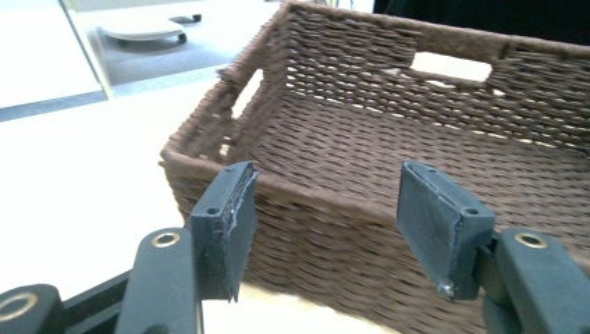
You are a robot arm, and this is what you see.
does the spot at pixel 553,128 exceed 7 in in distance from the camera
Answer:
yep
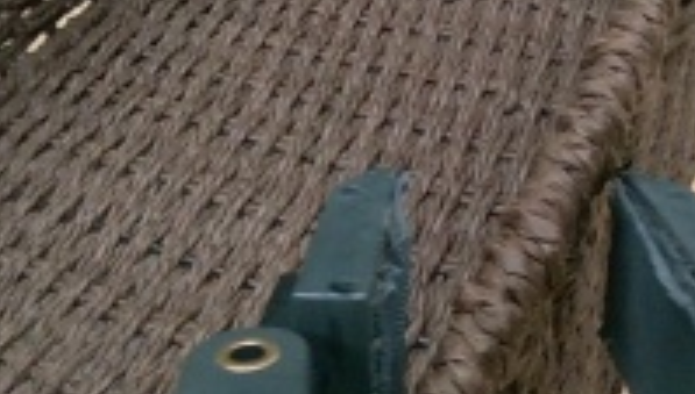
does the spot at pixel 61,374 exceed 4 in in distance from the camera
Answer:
yep
